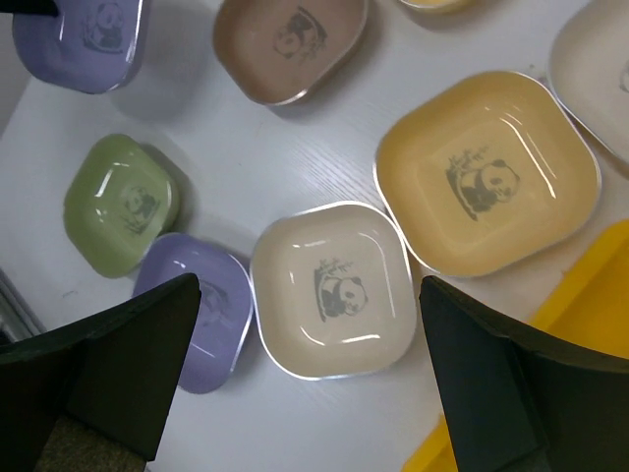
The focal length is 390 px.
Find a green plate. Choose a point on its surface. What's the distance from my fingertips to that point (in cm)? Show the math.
Where the fingertips would meet: pixel (307, 282), depth ≈ 14.9 cm
Green plate: pixel (121, 202), depth ≈ 46.5 cm
Ahead = object depth - fingertip depth = 46.5 - 14.9 = 31.6 cm
Right of the fingertips ≈ -23.9 cm
Down from the fingertips ≈ -5.7 cm
Distance = √(ahead² + right² + down²) = √(31.6² + (-23.9)² + (-5.7)²) = 40.0 cm
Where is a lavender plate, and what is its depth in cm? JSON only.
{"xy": [175, 255], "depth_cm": 41.3}
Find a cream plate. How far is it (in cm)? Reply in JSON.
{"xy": [588, 69], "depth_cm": 29.8}
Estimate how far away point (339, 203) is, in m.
0.331
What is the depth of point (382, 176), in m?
0.321
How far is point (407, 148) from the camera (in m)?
0.333
